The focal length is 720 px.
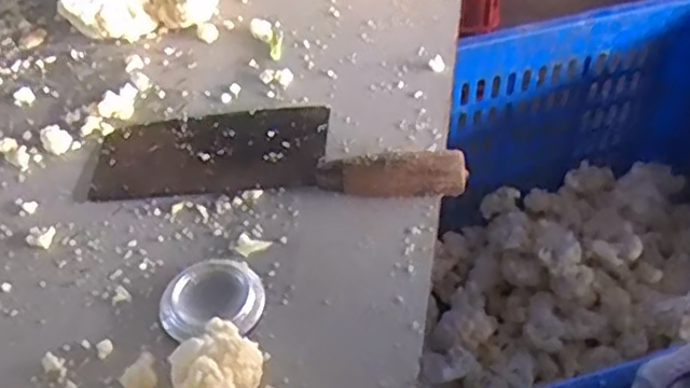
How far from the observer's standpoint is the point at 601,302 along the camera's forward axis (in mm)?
709

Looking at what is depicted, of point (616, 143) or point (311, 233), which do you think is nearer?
point (311, 233)

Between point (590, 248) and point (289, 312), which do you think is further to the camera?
point (590, 248)

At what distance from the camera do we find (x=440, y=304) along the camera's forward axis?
77.5 centimetres

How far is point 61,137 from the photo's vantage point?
0.555m

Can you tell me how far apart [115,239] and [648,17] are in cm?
54.9

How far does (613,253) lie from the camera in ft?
2.402

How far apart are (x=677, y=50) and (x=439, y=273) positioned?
331 mm

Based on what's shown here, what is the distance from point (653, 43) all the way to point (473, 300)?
314mm

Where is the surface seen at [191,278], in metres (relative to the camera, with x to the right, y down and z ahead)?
(-0.097, 0.053, 0.455)

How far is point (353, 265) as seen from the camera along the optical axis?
0.472 m

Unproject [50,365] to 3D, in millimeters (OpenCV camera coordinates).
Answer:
(-174, 102, 428)

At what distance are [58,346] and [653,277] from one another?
54.8cm

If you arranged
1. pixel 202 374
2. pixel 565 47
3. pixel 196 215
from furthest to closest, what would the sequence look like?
pixel 565 47 → pixel 196 215 → pixel 202 374

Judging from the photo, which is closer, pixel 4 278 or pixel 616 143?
pixel 4 278

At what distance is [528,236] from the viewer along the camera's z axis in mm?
749

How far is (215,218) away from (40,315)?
0.416 feet

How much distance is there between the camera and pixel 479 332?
69.4 cm

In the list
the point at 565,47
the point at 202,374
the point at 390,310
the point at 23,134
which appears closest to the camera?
the point at 202,374

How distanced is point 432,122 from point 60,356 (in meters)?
0.307

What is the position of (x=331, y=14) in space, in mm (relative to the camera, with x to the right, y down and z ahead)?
(-12, -161, 651)

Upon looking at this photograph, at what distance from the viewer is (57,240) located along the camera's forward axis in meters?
0.493

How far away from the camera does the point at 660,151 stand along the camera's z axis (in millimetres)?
813
